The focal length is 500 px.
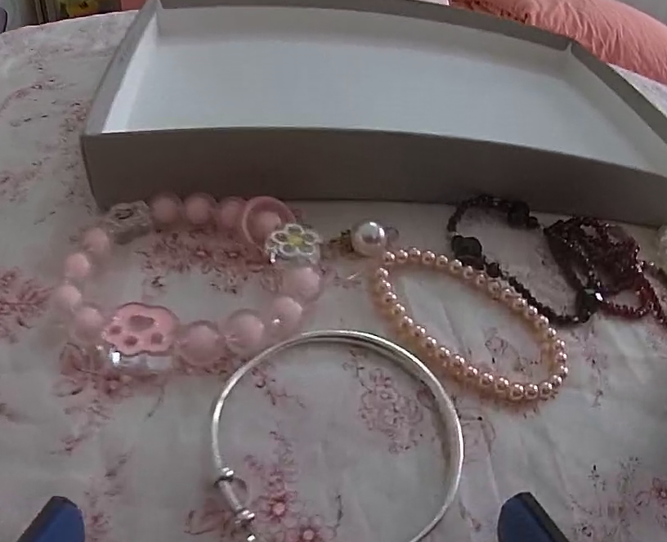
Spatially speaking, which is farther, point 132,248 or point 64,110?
point 64,110

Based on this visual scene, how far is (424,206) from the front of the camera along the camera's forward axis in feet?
0.672

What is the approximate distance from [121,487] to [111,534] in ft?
0.042

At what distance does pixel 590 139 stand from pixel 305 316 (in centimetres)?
24.1

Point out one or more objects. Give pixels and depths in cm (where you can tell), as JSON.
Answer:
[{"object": "thin silver bangle", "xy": [337, 450]}, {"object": "shallow grey tray", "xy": [378, 157], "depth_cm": 18.4}, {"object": "chunky pink bracelet", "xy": [181, 286]}]

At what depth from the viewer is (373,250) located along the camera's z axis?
0.177 m

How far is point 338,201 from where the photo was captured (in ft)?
0.655

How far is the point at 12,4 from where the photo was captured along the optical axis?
1460mm

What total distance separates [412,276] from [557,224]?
0.267 ft

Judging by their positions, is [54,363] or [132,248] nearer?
[54,363]

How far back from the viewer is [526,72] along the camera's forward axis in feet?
1.132

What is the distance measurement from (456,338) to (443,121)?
0.477ft

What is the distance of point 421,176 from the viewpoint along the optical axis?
0.193 m

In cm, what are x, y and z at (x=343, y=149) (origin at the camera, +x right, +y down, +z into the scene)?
(0.4, -4.4, 17.9)

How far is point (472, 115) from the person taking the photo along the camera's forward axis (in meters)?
0.272

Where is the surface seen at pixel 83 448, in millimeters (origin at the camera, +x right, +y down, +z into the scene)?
(-67, 46, 116)

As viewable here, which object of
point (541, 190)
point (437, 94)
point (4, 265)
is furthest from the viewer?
point (437, 94)

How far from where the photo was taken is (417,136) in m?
0.178
